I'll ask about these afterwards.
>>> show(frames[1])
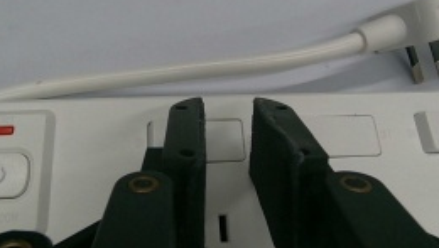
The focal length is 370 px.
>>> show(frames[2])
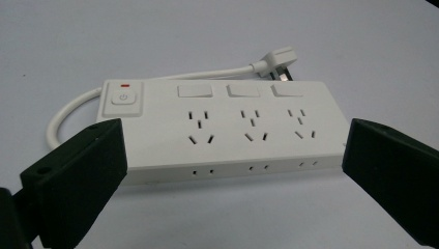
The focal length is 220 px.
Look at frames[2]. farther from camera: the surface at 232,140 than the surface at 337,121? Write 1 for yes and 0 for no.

0

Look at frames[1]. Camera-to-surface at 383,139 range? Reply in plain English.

0.122 metres, roughly.

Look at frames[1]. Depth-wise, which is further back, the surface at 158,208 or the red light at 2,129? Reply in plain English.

The red light at 2,129.

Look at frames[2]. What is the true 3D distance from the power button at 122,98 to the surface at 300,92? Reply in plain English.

My estimate is 0.162 metres.

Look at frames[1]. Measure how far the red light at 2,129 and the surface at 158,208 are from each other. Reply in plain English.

Around 0.070 metres, point to point.

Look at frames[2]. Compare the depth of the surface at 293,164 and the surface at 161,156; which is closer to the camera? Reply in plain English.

The surface at 161,156, by the look of it.

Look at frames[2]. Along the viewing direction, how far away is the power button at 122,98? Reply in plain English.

Roughly 0.177 metres.

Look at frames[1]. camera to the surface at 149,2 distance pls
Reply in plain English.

About 0.161 metres.

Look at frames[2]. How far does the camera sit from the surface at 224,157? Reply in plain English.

0.164 metres or so.

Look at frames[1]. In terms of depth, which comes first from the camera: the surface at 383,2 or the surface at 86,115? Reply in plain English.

That's the surface at 86,115.

